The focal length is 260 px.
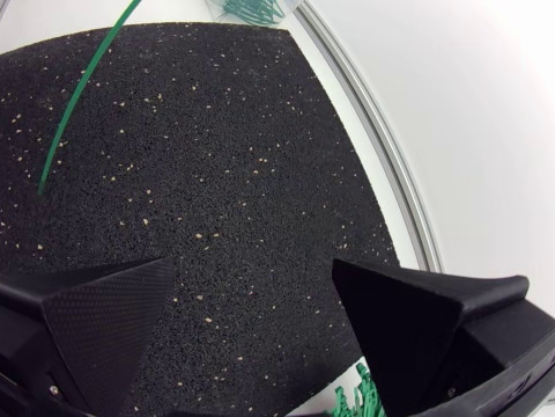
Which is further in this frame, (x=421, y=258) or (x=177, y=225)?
(x=421, y=258)

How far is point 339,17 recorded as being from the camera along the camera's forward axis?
0.487 m

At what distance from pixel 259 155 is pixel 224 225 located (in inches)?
4.15

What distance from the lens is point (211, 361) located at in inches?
9.46

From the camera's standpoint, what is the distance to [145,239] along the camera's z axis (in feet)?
0.796

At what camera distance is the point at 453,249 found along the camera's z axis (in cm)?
44.9

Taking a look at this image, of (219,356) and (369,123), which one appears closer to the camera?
(219,356)

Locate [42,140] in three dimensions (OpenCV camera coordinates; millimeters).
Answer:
(-263, -73, 200)

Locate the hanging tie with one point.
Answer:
(81, 86)

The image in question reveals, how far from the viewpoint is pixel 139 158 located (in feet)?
0.849

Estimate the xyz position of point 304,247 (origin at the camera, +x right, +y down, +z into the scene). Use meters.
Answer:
(0.035, 0.050, 0.335)

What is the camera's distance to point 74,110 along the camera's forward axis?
8.92 inches

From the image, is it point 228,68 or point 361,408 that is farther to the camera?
point 228,68

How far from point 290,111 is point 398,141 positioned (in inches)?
9.76

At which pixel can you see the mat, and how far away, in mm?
(186, 174), 282 mm

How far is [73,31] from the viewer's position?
244mm

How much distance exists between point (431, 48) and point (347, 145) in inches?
10.30

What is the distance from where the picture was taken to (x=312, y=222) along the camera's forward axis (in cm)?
35.2

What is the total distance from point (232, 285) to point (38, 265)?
0.213m
